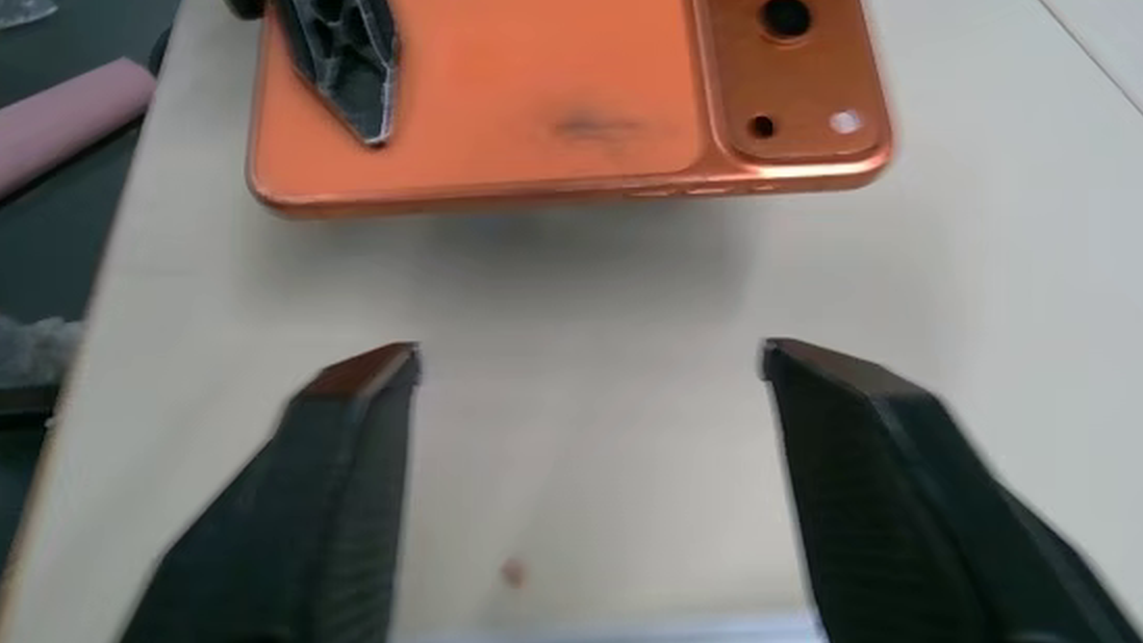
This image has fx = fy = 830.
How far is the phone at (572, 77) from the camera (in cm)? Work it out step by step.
Physical size ≈ 15.7 cm
Endpoints: (256, 95), (873, 60)
Size in the image = √((873 - 256)² + (95 - 60)²) = 618 px
Distance from the camera = focal length · physical size / size in the image = 830 · 15.7 / 618 = 21.1 cm
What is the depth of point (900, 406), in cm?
7.5
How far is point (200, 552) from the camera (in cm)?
6.6
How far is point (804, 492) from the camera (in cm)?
9.1
